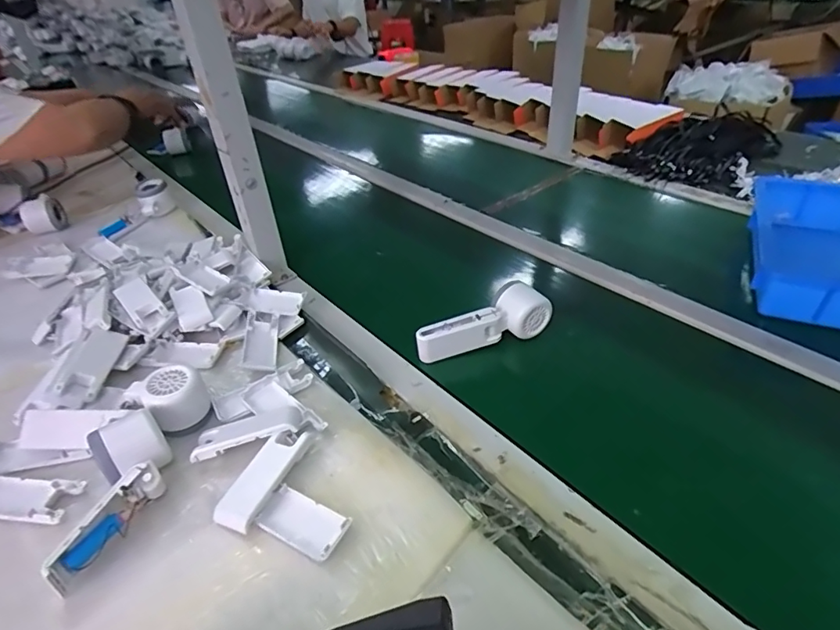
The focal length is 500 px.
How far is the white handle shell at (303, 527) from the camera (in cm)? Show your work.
Edge pixels: (267, 502), (337, 544)
Physical size ≈ 6.8 cm
Size in pixels = √((337 - 267)² + (544 - 502)²) = 82 px
Distance from the camera = focal length · physical size / size in pixels = 500 · 6.8 / 82 = 41.5 cm
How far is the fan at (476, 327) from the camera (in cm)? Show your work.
Edge pixels: (415, 337), (551, 303)
Physical size ≈ 16.9 cm
Size in pixels = √((551 - 415)² + (337 - 303)²) = 140 px
Distance from the camera = focal length · physical size / size in pixels = 500 · 16.9 / 140 = 60.4 cm
